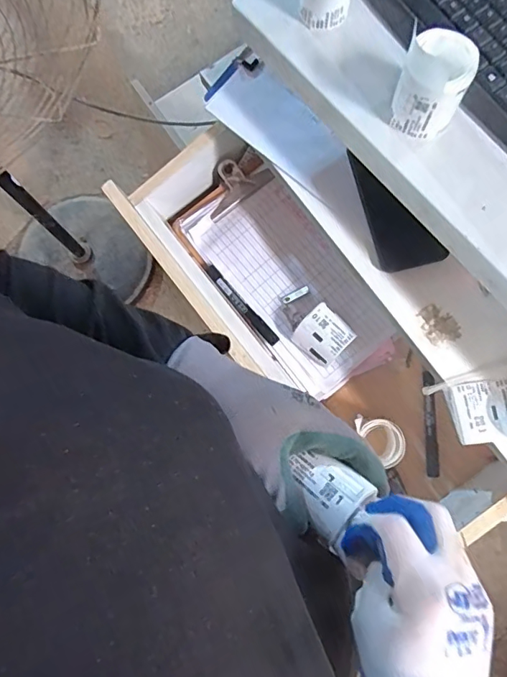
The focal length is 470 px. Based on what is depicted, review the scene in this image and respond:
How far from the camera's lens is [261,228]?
0.66m

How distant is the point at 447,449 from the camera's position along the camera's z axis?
0.63m

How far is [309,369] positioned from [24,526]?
0.47m

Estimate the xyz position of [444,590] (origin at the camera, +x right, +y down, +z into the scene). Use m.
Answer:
(0.106, 0.139, 0.262)

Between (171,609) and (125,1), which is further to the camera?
(125,1)

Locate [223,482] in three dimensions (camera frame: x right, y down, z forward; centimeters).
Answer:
(-1.5, 7.1, 23.4)

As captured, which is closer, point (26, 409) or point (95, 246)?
point (26, 409)

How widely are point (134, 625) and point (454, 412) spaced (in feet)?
1.30

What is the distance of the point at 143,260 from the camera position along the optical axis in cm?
151.0

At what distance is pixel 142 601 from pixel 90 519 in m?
0.04

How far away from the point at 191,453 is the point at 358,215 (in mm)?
389

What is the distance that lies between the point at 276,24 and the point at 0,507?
47.3cm

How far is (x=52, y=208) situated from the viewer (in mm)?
1541

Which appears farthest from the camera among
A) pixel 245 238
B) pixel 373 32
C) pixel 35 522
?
pixel 245 238

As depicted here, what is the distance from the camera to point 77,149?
1.64 metres

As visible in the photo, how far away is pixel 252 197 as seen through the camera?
66.5cm

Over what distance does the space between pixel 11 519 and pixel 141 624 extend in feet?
0.22

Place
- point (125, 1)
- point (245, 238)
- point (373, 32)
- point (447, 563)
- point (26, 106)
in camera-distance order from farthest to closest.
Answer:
point (125, 1) → point (26, 106) → point (245, 238) → point (373, 32) → point (447, 563)

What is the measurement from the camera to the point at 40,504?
192mm

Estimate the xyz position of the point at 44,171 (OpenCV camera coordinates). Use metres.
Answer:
(-0.722, -0.578, 1.635)

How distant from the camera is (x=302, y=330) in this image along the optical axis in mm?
605

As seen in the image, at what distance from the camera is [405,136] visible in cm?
42.7

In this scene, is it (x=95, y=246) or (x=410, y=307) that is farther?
(x=95, y=246)
